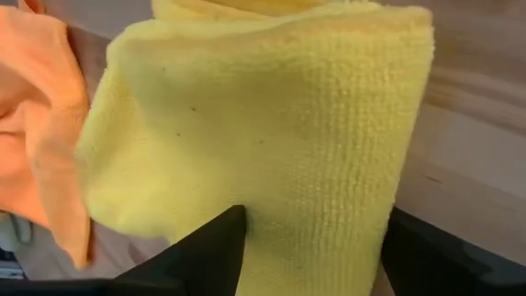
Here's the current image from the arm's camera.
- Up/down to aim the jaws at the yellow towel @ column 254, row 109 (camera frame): up
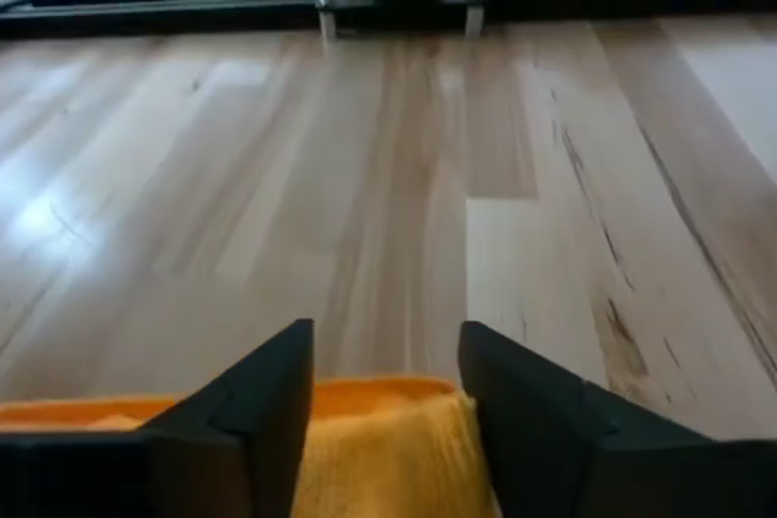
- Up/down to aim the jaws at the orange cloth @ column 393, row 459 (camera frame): down
